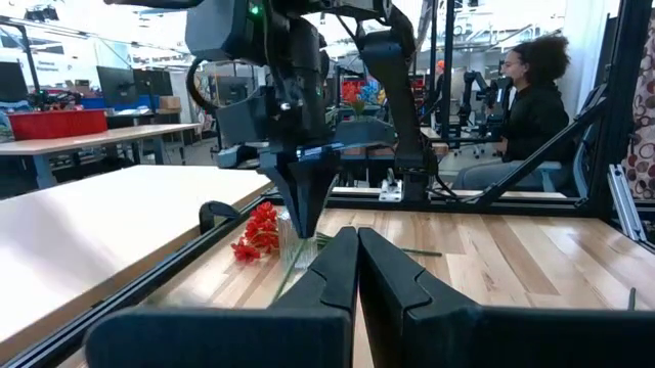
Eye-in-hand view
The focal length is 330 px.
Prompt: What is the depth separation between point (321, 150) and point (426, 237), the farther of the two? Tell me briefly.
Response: Just about 12.1 inches.

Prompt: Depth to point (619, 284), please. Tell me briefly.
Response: 17.2 inches from the camera.

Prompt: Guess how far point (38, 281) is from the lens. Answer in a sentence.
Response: It's about 20.2 inches away.

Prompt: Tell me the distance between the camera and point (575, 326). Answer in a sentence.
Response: It's roughly 1.4 inches from the lens.

